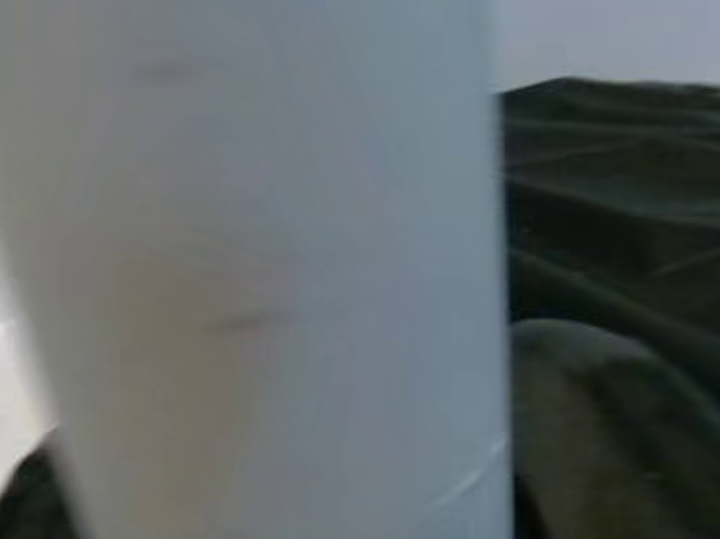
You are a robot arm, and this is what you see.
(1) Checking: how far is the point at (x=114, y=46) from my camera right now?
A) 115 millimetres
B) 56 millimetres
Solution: B
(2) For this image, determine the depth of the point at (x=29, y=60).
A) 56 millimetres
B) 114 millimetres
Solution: A
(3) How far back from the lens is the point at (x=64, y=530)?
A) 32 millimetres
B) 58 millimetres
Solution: B
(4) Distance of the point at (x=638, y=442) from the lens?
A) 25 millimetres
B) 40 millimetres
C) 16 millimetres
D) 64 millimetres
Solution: D
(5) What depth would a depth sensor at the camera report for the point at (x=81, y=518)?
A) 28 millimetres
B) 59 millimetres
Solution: B
